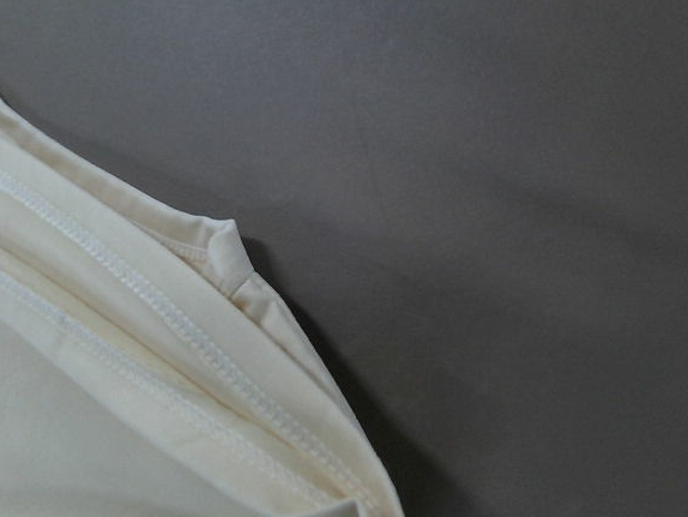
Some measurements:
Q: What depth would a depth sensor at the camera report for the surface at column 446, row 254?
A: Roughly 18.8 cm.
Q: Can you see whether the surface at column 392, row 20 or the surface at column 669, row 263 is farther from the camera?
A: The surface at column 392, row 20.
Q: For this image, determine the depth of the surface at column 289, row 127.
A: Roughly 20.4 cm.
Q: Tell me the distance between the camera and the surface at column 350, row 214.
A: Roughly 19.7 cm.
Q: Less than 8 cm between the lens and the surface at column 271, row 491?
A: Nope.
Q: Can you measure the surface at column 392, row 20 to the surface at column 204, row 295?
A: Roughly 11.8 cm.
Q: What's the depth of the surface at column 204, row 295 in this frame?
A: Roughly 20.4 cm.
